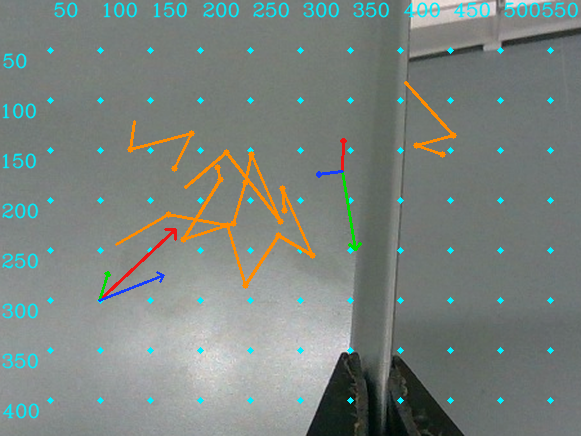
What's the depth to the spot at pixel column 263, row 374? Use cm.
10.5 cm
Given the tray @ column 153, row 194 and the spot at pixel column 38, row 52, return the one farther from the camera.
the spot at pixel column 38, row 52
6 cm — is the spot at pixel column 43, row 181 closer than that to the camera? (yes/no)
no
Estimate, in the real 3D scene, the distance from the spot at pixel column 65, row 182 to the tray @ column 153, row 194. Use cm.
2.7 cm
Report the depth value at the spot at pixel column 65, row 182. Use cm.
14.1 cm
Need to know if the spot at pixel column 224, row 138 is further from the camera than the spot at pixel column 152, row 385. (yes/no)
yes
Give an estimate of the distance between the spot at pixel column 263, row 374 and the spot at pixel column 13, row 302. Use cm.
6.8 cm
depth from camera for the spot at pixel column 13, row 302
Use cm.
12.9 cm
